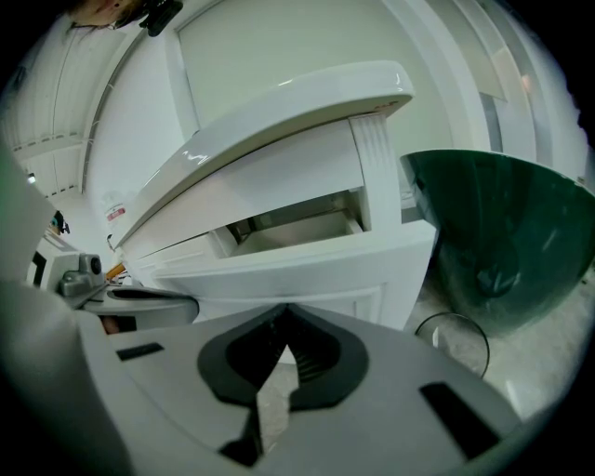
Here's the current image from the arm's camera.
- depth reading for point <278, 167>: 17.5cm
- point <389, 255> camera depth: 7.5cm
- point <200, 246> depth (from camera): 26.3cm
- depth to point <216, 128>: 12.6cm
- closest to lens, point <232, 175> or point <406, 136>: point <232, 175>
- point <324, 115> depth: 12.3cm
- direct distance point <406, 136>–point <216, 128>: 88.8cm
